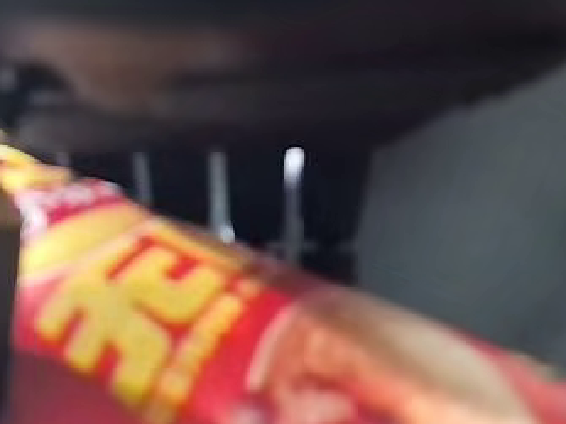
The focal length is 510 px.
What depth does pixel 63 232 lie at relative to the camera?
0.09 metres

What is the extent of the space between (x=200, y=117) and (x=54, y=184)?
0.05 m

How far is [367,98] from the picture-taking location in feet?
0.20

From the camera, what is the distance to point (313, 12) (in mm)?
50

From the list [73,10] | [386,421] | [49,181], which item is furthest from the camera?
[49,181]

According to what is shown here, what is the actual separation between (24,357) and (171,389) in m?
0.03

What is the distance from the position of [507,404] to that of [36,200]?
0.277 ft

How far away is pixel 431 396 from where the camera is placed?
70 millimetres

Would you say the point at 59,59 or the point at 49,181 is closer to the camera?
the point at 59,59

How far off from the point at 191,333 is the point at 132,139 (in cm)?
3.0

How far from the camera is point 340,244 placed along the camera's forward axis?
4.67 inches

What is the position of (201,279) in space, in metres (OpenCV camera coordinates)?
(-0.013, 0.011, 0.082)

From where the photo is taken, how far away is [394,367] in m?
0.07

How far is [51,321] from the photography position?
77mm

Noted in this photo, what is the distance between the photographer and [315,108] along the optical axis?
62mm

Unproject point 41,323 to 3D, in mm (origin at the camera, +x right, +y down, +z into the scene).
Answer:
(-38, 18, 77)

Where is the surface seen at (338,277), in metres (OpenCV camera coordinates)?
(0.013, 0.015, 0.116)

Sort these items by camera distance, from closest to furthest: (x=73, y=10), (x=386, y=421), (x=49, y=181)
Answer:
1. (x=73, y=10)
2. (x=386, y=421)
3. (x=49, y=181)

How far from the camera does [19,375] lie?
7.5 cm

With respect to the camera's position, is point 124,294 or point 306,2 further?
point 124,294

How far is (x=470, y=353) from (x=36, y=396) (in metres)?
0.07
